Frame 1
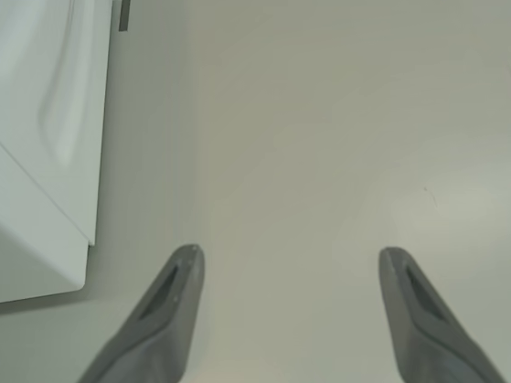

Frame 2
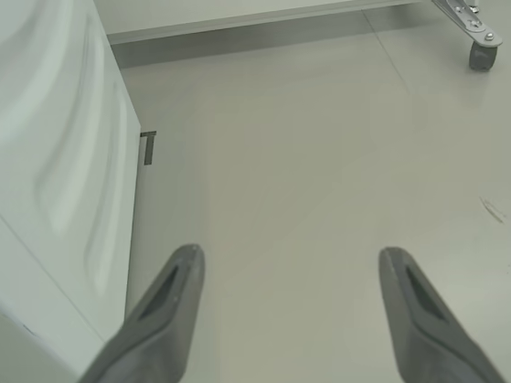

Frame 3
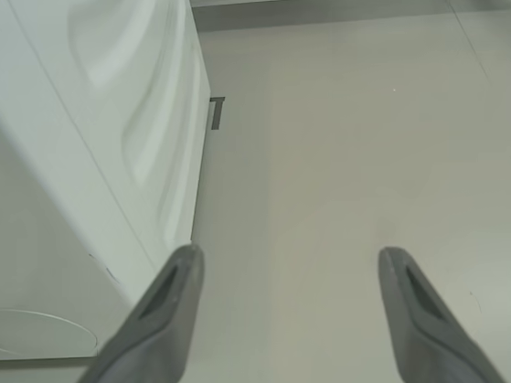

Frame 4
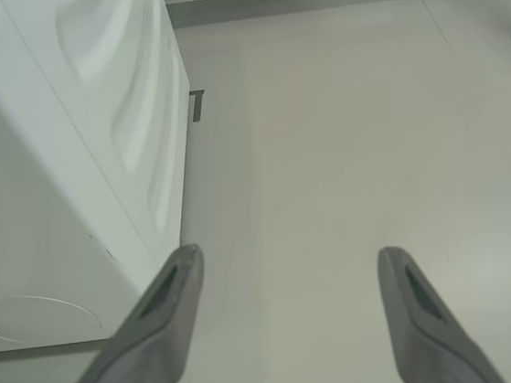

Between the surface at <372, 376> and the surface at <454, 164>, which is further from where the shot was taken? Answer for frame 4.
surface at <454, 164>
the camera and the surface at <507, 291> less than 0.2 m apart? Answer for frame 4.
No
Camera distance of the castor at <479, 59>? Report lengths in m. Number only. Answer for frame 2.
0.799
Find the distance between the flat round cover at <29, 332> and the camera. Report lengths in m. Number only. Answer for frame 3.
0.391
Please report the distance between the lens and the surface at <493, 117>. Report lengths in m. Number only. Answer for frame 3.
0.670
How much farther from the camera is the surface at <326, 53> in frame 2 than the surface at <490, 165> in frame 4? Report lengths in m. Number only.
0.304
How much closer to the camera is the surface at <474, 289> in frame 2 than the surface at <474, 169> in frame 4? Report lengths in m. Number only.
0.104
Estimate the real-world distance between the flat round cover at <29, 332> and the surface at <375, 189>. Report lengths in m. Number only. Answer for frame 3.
0.433
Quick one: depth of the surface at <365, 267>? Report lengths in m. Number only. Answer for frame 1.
0.390
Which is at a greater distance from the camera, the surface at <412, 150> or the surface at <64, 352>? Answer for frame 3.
surface at <412, 150>
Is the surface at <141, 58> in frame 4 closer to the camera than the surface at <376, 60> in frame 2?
Yes
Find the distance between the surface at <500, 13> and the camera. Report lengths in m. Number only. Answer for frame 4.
0.859
